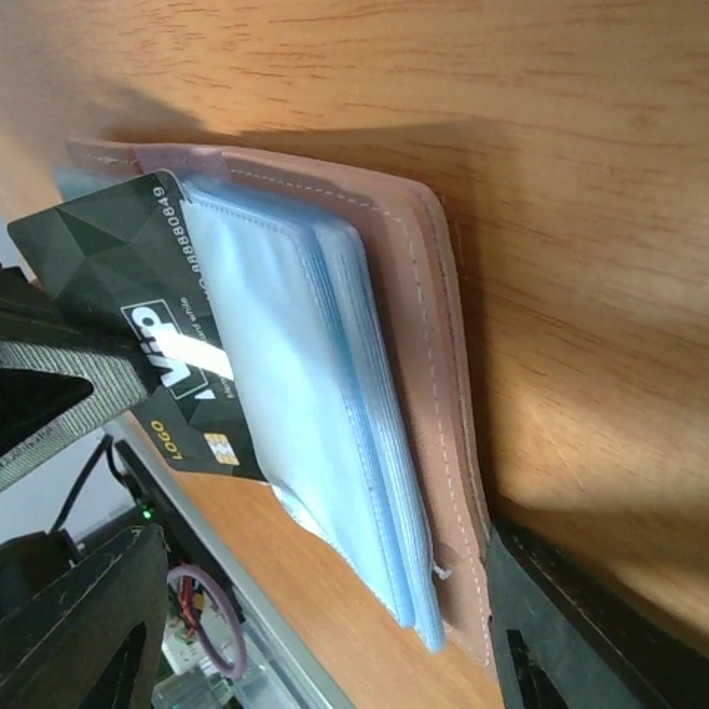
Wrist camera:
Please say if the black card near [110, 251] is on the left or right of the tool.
left

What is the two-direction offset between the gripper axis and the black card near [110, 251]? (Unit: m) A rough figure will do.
left by 0.05 m, up by 0.03 m

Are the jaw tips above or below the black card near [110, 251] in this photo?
below

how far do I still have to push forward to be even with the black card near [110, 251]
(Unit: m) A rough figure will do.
0.06 m

